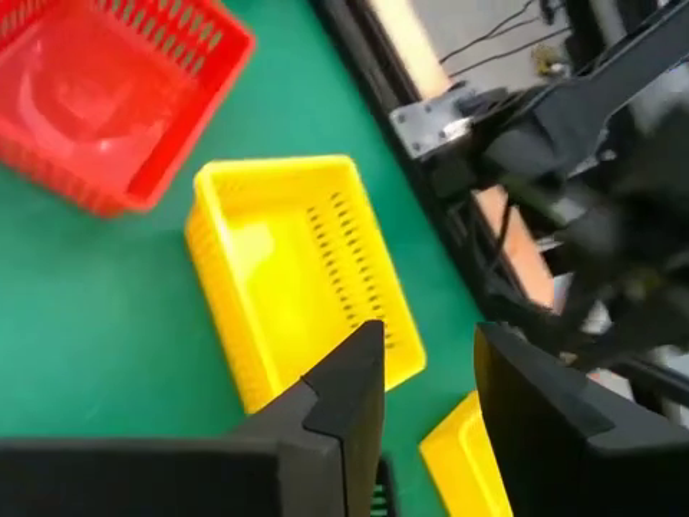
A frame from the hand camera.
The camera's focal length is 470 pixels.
Could you work out how far sideways the hand must move to line up with the red basket at pixel (81, 85)?
Answer:
19.5 cm to the left
Give me the range from the camera to the yellow basket at pixel (284, 236).
Answer:
34.2 cm
What distance is the red basket at pixel (81, 85) from the camera at?
Answer:
27.8 cm
Sideways move to line up with the yellow basket at pixel (284, 236), please.
Answer:
8.5 cm to the left
How far do you have to raise or lower the gripper, in its own frame, to point straight at the red basket at pixel (81, 85)?
Answer:
6.1 cm up
